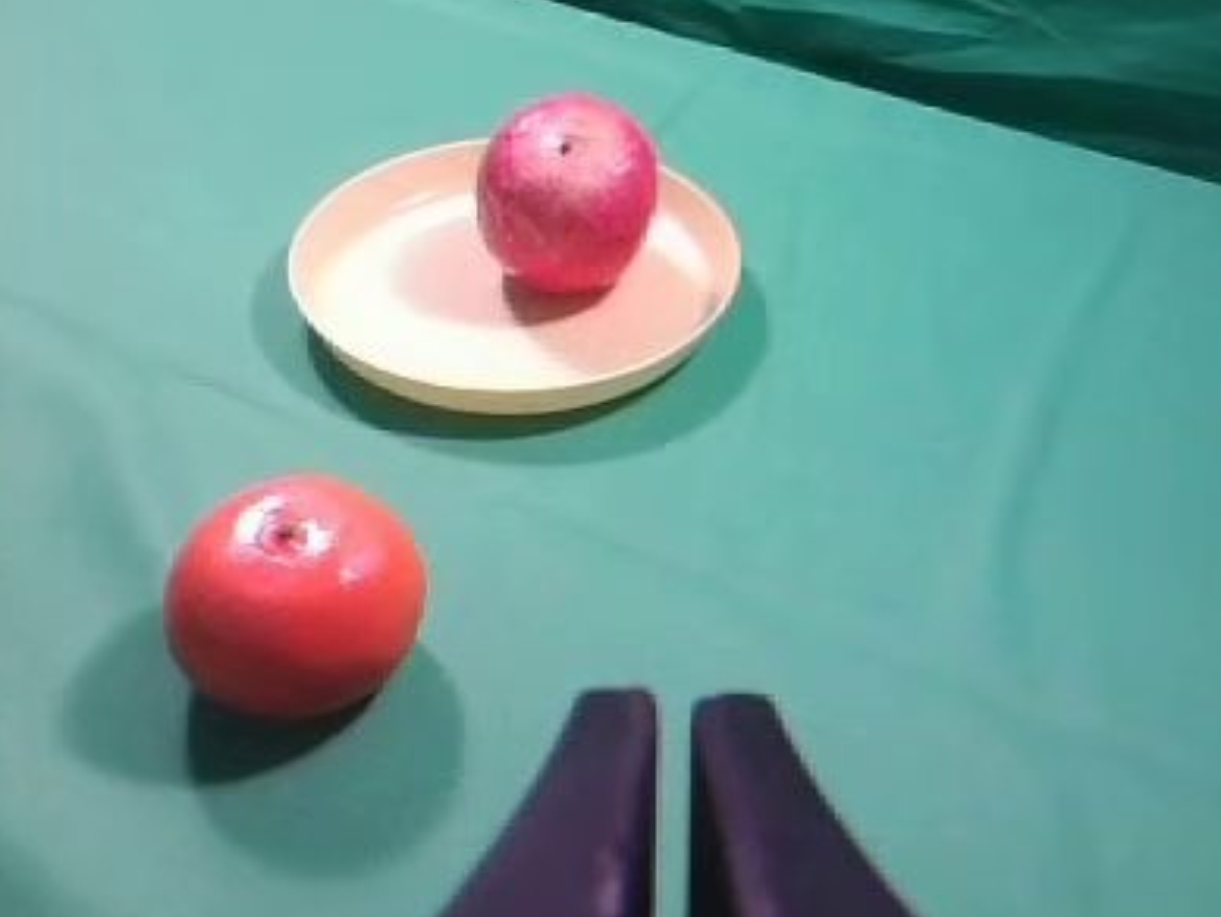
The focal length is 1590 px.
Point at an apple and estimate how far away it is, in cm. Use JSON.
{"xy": [566, 196], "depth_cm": 61.4}
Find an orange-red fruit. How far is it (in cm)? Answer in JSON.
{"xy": [293, 598], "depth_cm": 45.1}
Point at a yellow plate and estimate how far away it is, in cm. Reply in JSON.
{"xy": [378, 277], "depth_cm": 66.3}
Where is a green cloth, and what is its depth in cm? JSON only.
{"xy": [1169, 522], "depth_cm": 57.7}
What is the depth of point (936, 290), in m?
0.68
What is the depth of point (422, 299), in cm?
65.2
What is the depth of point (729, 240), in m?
0.67
